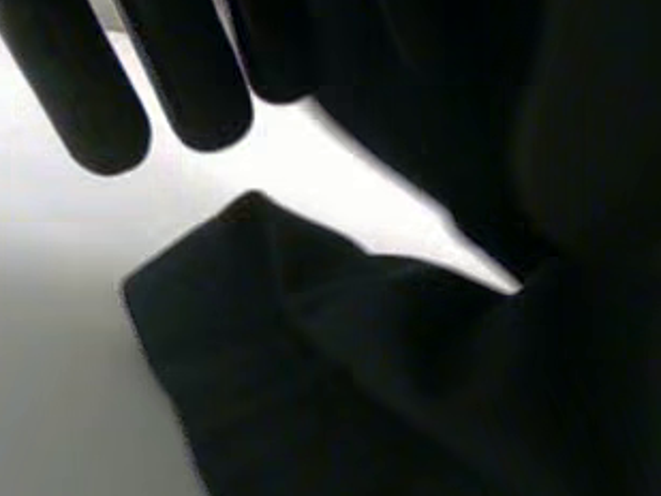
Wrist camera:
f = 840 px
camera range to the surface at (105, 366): 244 millimeters.
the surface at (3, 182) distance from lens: 337 millimeters.
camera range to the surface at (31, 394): 222 millimeters.
